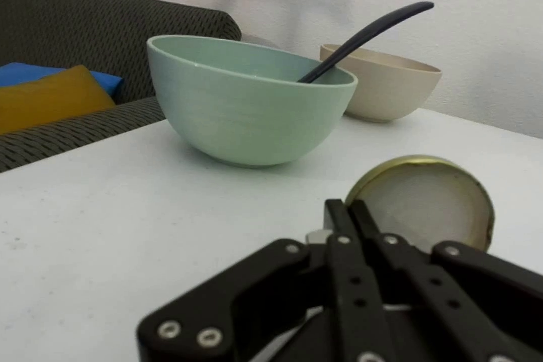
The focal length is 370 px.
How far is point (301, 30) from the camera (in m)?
0.83
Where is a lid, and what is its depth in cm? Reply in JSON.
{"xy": [425, 206], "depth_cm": 18.5}
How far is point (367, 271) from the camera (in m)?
0.10
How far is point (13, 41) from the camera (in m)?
0.82
